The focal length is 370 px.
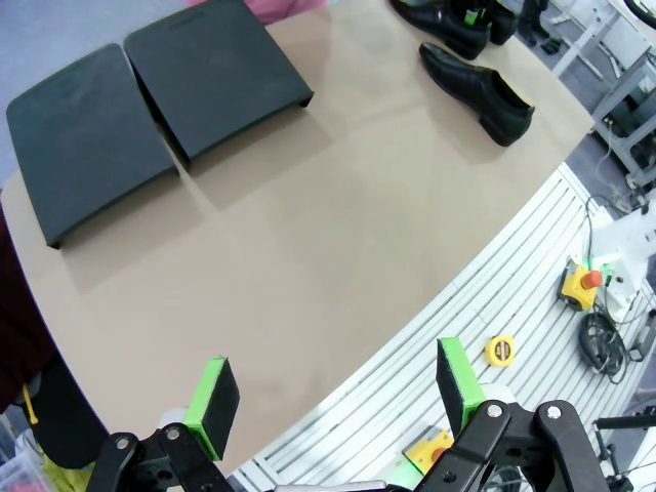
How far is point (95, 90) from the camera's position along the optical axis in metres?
0.430

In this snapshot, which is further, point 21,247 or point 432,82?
point 432,82

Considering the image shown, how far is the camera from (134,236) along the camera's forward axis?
0.484m

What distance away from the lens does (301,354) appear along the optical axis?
0.478 m

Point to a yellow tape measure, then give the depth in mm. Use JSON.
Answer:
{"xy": [499, 352], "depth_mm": 654}

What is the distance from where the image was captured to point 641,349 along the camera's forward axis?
694 millimetres

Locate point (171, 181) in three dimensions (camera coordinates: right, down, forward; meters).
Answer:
(-0.238, -0.106, 0.519)

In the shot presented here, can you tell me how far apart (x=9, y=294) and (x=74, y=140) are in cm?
61.6

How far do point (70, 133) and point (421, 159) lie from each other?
21.83 inches

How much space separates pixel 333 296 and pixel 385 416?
26.0 cm

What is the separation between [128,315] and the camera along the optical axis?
0.451 meters

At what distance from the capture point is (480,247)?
57.5cm

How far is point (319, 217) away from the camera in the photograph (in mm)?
541

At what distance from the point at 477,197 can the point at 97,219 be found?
0.613 meters

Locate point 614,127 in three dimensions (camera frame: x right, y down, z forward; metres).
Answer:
(2.035, -0.896, 2.013)

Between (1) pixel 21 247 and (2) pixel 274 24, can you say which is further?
(2) pixel 274 24

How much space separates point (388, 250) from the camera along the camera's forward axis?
1.787ft

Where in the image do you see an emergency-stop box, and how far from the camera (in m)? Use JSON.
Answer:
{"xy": [580, 283], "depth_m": 0.680}
